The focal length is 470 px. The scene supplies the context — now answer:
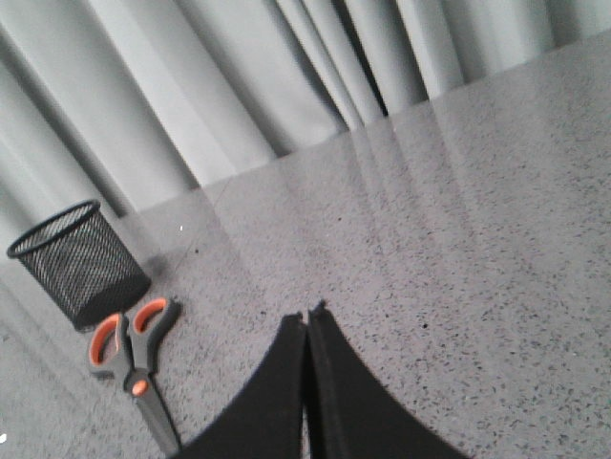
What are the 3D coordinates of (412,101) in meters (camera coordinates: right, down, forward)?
(0.145, -0.165, 0.657)

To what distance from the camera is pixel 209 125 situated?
2.204 feet

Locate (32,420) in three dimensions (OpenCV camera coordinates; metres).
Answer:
(-0.202, 0.147, 0.345)

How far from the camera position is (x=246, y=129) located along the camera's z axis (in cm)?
67.9

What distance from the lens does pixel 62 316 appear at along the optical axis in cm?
49.5

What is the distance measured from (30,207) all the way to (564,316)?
32.70 inches

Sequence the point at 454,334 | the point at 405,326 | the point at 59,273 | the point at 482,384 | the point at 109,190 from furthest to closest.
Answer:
the point at 109,190, the point at 59,273, the point at 405,326, the point at 454,334, the point at 482,384

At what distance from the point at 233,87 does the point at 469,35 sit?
0.33 m

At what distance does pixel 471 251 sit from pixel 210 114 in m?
0.47

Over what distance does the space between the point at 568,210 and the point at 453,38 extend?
1.321ft

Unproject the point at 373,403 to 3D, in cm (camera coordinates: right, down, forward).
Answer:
(1.0, 2.9, 7.4)

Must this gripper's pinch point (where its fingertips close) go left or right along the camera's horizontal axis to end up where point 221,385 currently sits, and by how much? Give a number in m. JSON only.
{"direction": "left", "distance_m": 0.055}

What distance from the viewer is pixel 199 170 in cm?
71.4

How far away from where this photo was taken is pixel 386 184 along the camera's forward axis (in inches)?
17.48

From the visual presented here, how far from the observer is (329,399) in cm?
7.5

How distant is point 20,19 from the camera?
2.013ft

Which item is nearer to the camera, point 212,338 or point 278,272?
point 212,338

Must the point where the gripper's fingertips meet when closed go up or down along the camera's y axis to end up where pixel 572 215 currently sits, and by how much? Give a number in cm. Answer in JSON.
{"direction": "up", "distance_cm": 3.4}

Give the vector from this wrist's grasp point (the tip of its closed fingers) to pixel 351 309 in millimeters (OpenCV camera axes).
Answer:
(27, 26, 183)

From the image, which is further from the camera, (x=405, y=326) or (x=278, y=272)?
(x=278, y=272)

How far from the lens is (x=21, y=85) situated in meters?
0.69

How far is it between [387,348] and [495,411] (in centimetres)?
6.8

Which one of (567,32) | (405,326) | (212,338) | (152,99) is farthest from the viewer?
(152,99)

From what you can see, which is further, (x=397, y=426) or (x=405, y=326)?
(x=405, y=326)

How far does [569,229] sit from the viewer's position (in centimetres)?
27.9

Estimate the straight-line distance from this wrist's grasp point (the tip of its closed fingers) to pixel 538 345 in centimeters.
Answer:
14.9

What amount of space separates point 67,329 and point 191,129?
0.33 m
